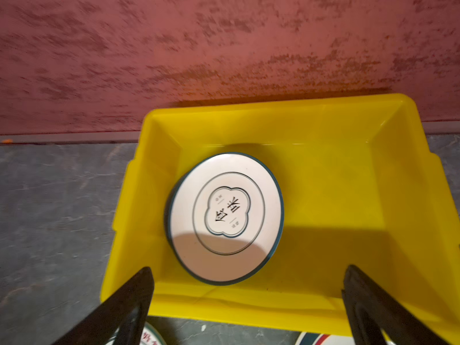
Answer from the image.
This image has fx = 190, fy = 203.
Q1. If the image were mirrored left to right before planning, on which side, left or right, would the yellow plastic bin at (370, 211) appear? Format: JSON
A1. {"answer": "left"}

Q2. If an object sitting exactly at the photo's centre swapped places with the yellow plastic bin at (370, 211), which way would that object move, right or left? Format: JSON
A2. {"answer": "right"}

